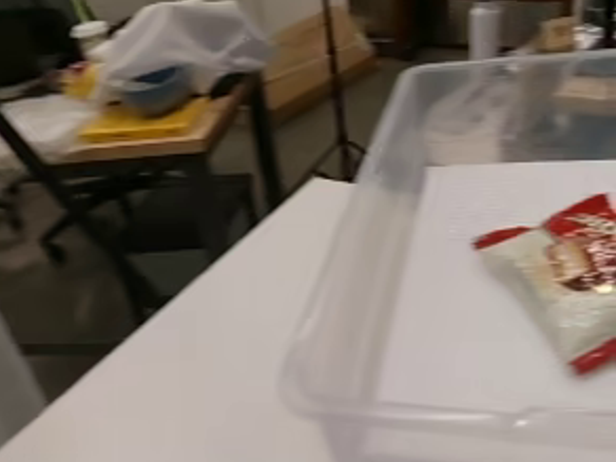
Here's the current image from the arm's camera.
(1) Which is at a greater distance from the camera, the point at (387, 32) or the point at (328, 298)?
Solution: point at (387, 32)
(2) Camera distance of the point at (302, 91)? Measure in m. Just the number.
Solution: 3.4
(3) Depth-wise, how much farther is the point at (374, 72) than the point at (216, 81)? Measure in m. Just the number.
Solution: 2.3
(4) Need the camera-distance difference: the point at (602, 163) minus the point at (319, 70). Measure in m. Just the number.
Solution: -3.0
